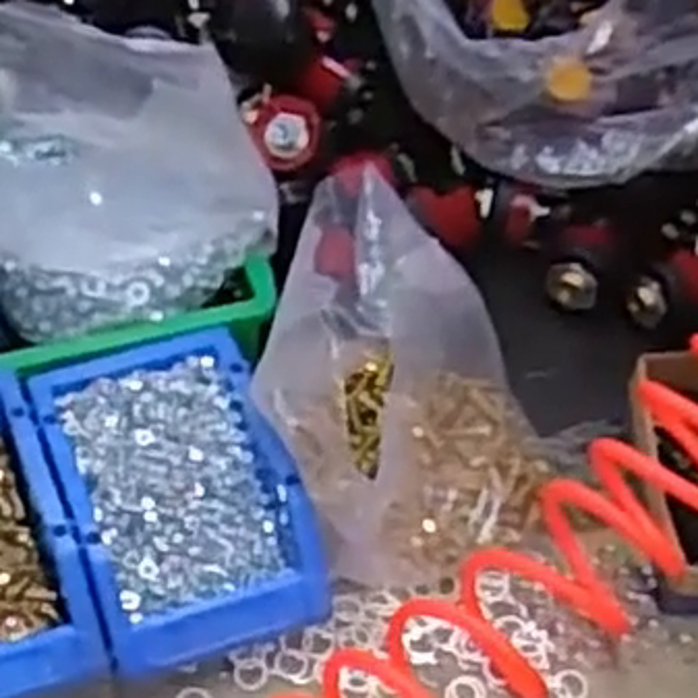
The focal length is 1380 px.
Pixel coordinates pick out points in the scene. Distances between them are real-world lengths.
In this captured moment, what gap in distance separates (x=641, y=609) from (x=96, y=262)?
1.064 ft

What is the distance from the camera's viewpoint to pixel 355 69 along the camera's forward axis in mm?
901

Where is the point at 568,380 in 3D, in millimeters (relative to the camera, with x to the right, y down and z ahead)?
(124, 19, 800)

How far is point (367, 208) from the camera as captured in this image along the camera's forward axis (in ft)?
2.308

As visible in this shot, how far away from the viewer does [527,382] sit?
0.798 metres

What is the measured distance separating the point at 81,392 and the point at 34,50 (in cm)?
19.8

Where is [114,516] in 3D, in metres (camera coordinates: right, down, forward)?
(-0.111, 0.080, 0.649)

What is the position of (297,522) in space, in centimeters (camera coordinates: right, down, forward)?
(-2.5, 8.3, 65.1)

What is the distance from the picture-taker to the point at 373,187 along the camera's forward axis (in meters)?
0.703

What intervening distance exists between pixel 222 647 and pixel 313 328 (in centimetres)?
15.6

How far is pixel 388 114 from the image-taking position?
0.838 meters

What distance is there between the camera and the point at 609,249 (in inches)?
31.78

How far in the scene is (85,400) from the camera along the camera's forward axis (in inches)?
26.68

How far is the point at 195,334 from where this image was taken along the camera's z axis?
70.7 cm

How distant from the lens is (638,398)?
676mm
